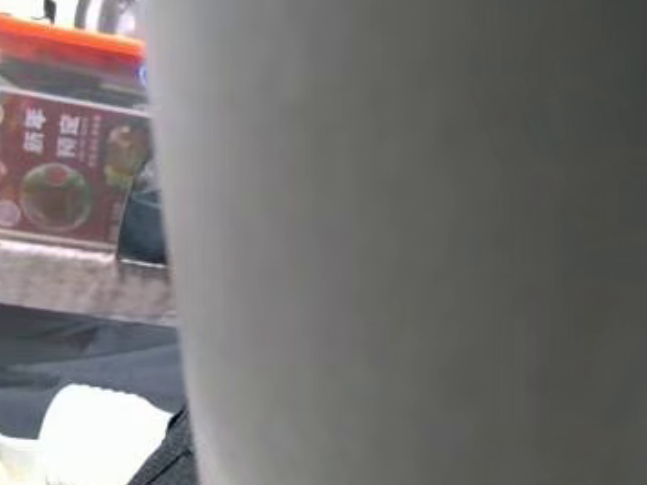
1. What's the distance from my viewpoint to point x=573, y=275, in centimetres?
4.4 cm
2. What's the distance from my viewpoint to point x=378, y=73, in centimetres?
4.4 cm
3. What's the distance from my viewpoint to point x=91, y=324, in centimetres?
69.9 cm
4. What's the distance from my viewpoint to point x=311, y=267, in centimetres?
4.8 cm
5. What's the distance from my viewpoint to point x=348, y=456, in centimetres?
5.1 cm
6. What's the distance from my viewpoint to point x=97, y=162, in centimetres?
100.0 cm
